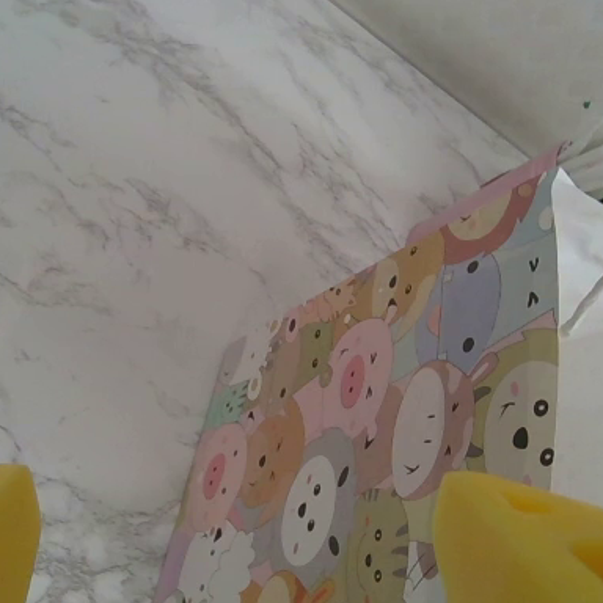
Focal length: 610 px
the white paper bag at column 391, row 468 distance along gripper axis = 114 mm
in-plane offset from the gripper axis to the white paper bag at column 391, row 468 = right 61 mm, down 101 mm
